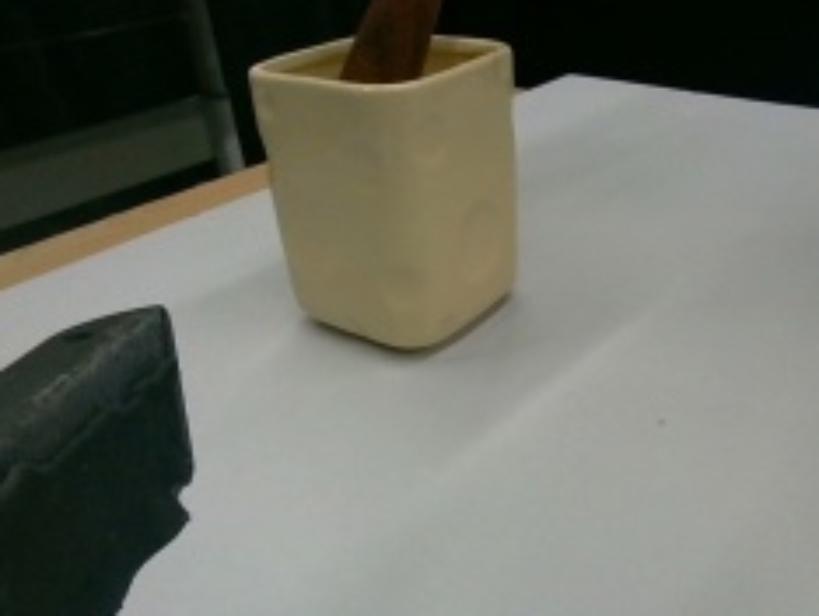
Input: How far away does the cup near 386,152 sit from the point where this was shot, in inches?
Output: The depth is 10.3 in.
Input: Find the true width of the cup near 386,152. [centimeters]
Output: 9.7 cm or so.
